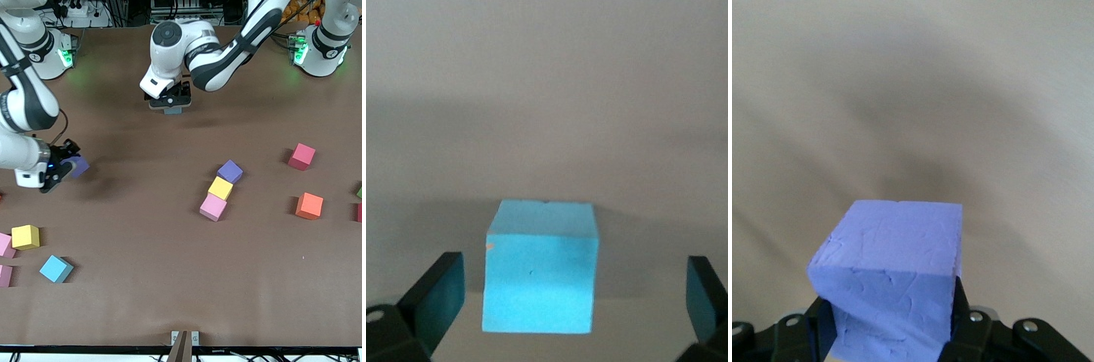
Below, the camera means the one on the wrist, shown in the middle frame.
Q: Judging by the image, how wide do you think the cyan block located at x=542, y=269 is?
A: Approximately 60 millimeters.
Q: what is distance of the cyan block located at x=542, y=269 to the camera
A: It's roughly 205 millimeters from the lens.
